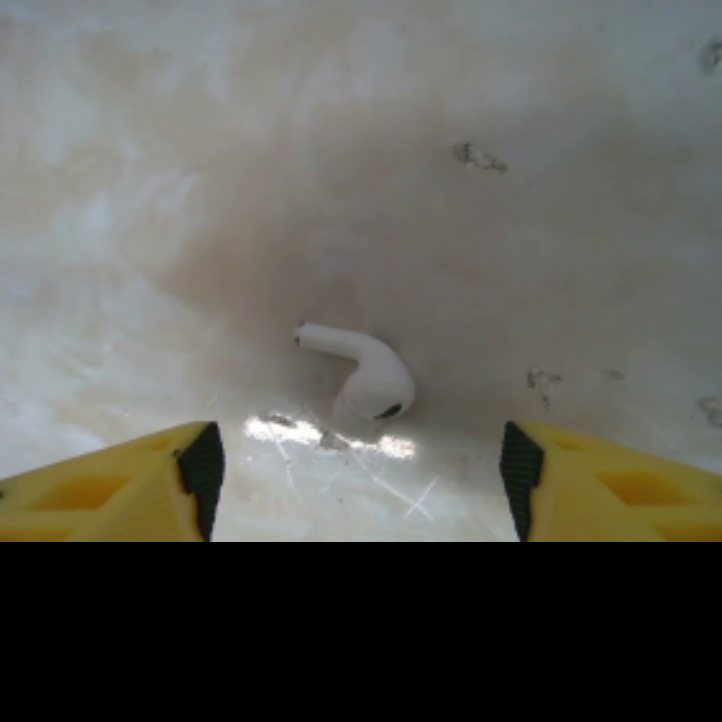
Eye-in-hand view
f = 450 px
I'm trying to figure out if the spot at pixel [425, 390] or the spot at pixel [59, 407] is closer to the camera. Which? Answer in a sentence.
That's the spot at pixel [425, 390].
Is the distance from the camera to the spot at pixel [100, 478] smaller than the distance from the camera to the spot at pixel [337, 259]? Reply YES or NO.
YES
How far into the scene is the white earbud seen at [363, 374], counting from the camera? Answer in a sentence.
The white earbud seen at [363, 374] sits about 11.2 cm away.
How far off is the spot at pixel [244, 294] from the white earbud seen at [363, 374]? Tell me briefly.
Around 3.9 cm, point to point.
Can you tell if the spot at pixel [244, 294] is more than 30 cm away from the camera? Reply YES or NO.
NO
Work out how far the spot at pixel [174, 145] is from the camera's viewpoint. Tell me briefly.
Depth: 12.3 cm.
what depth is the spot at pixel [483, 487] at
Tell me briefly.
Close to 10.9 cm.
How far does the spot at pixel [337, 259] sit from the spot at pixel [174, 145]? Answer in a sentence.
I get 5.7 cm.
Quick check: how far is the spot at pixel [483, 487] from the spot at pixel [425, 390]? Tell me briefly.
Around 2.8 cm.
